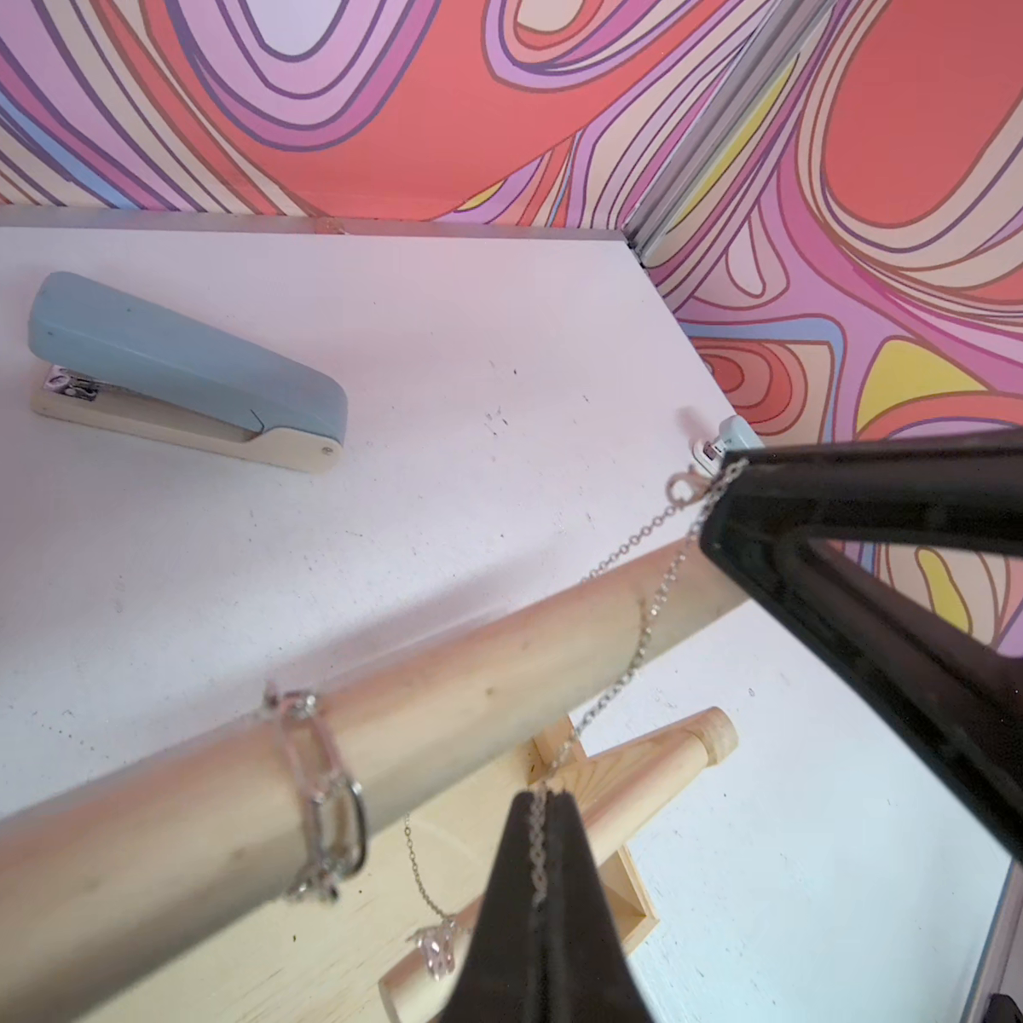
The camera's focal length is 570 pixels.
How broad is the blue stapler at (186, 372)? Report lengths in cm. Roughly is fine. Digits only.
7

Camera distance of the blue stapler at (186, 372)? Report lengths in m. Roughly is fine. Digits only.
0.29

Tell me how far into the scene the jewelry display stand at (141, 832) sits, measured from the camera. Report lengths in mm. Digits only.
57

